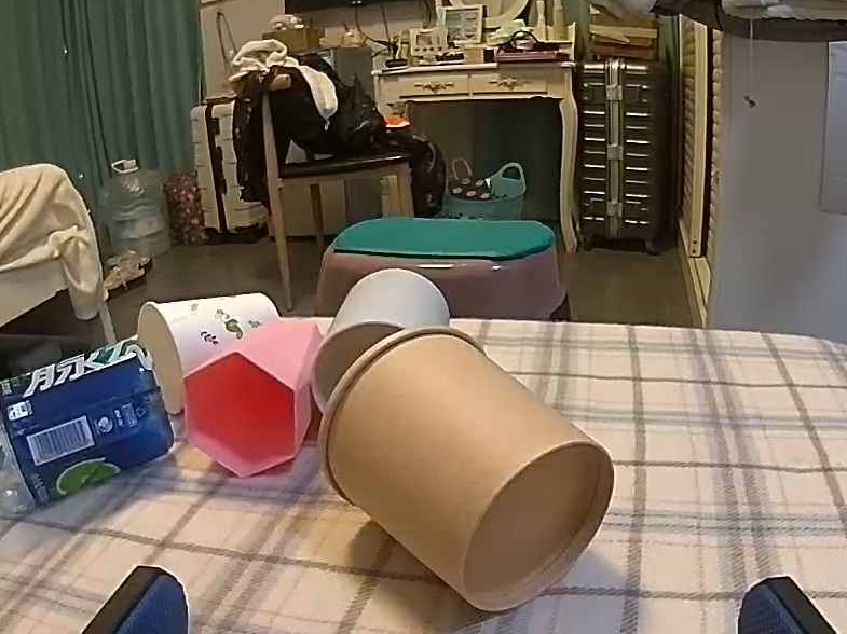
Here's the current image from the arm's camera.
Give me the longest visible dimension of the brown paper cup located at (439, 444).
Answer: 11.4 cm
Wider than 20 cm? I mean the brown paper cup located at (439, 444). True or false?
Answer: false
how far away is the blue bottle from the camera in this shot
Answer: 29.1 cm
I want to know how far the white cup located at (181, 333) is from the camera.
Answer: 36.7 cm
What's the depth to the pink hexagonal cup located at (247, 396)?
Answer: 31.5 cm
